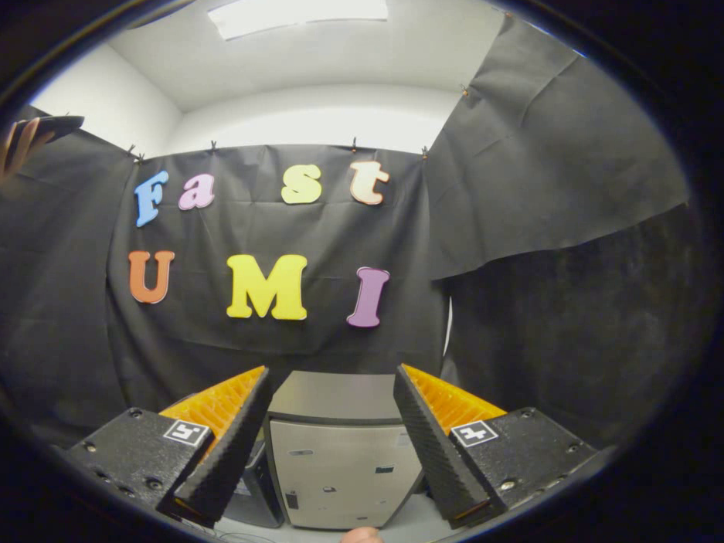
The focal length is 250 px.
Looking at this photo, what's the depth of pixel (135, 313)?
895 millimeters.
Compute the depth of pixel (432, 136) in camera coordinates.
1321 millimeters.
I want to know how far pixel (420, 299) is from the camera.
1048 millimeters.
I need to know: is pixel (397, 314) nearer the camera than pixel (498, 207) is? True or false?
False.
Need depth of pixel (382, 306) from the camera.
1084 millimeters.
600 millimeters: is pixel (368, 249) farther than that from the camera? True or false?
True.
